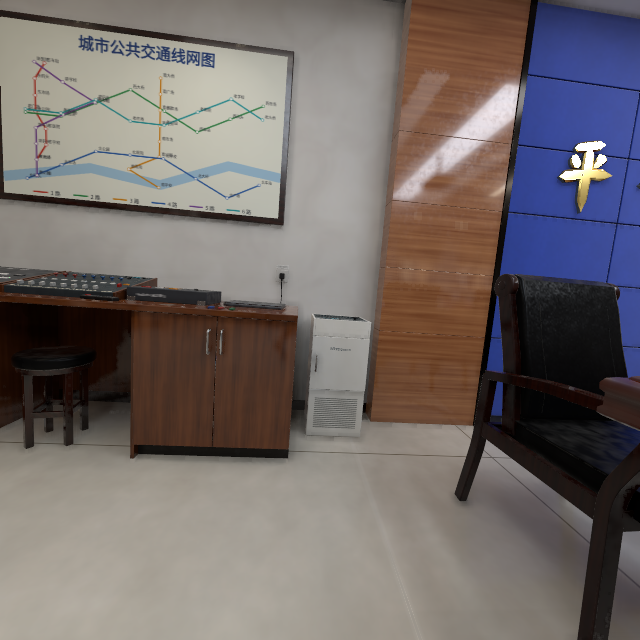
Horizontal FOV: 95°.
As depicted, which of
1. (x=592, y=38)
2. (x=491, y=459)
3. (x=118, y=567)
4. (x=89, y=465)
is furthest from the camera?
(x=592, y=38)

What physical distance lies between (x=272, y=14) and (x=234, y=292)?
1.77 metres

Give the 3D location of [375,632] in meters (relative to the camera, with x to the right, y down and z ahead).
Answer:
(0.147, 0.828, 0.775)

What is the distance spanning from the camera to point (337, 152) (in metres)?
1.97

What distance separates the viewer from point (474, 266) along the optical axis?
1.97 metres

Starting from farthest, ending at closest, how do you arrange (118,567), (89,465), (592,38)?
(592,38) > (89,465) > (118,567)

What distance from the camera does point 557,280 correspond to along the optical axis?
1169mm

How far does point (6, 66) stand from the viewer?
69.04 inches

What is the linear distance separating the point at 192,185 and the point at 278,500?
6.181 feet

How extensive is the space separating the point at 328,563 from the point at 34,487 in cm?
122.0

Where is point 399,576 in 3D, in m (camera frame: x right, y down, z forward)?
(0.254, 0.819, 0.934)

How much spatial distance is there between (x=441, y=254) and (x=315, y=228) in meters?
0.86

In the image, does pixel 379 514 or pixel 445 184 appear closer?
pixel 379 514

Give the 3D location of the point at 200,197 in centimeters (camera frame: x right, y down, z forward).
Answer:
(-78.2, -80.2, 191.4)

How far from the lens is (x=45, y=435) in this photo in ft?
5.15

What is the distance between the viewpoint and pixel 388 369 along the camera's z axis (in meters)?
2.01

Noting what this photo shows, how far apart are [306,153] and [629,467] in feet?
6.89

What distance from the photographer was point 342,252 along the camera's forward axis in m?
2.05

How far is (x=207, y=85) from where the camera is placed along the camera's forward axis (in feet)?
6.05

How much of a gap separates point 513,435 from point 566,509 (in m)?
0.60

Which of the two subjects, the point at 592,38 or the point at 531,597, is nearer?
the point at 531,597

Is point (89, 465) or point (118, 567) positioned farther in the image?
point (89, 465)

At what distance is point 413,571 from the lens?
37.60 inches
